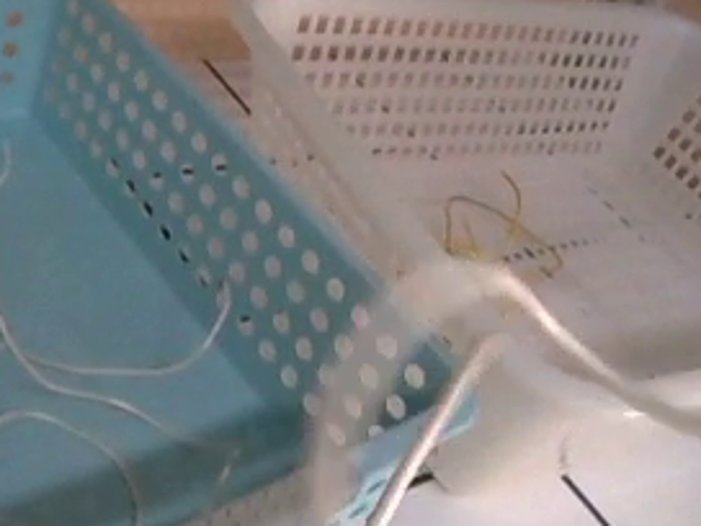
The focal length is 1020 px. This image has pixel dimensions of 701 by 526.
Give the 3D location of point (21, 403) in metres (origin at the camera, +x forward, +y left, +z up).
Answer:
(0.362, 0.118, -0.050)

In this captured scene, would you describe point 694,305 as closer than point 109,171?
No

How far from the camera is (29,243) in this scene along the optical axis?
42.4 cm

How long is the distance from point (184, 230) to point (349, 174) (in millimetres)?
86

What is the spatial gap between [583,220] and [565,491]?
0.214m

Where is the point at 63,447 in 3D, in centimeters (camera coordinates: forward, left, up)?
(35.6, 10.1, -6.5)

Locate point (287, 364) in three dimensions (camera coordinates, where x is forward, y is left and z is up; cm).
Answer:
(39.3, 2.5, -3.9)

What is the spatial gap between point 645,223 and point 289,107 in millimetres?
314

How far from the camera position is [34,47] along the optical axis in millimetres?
469

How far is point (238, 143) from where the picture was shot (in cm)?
39.2

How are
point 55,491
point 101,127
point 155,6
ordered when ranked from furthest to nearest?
point 155,6, point 101,127, point 55,491

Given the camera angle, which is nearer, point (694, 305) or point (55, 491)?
point (55, 491)

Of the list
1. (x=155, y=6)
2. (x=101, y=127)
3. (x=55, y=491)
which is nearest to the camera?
(x=55, y=491)

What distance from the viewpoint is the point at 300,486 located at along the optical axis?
0.904 ft

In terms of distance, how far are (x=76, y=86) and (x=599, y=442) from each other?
27.7cm

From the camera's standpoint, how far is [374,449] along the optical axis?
0.297 m

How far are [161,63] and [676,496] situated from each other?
0.959ft

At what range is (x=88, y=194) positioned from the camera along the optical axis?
0.460m

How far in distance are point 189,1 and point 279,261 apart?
0.241 meters

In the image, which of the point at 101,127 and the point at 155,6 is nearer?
the point at 101,127

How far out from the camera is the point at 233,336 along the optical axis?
1.351 ft

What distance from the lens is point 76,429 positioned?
363mm

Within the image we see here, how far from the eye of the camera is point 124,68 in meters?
0.433
